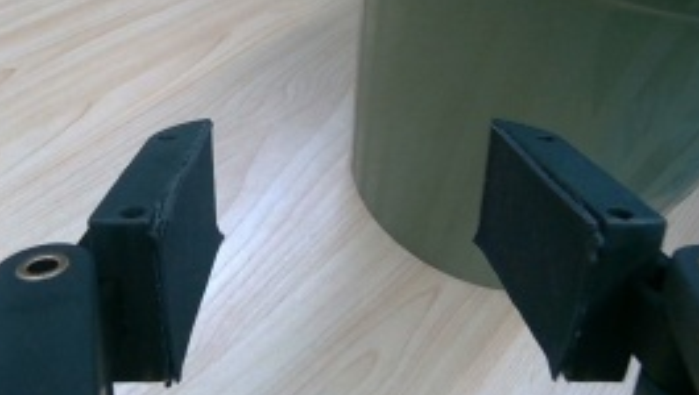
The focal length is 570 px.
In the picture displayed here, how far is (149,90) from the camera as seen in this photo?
0.352 m

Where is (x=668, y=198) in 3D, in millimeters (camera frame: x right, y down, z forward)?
(127, 0, 239)

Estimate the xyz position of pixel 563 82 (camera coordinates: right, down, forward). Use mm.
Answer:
(69, -37, 189)

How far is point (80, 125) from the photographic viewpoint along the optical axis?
32.6 centimetres

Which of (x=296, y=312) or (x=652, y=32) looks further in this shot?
(x=296, y=312)

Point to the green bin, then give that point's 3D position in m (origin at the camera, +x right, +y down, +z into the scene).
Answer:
(594, 64), at (0.075, -0.041, 0.180)

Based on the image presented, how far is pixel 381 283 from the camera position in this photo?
29.0cm

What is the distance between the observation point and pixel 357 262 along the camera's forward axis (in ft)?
0.967

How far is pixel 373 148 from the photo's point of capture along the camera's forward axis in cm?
28.1

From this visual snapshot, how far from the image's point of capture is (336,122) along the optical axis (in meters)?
0.358

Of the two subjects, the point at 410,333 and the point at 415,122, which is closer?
the point at 415,122

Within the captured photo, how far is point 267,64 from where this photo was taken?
0.384 meters

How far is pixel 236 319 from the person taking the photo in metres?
0.265

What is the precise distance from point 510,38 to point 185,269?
13.9 cm

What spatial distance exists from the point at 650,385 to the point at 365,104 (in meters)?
0.211

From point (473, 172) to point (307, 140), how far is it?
0.440 ft

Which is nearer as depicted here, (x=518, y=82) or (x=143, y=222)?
(x=143, y=222)

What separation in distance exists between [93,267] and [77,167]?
26.7cm
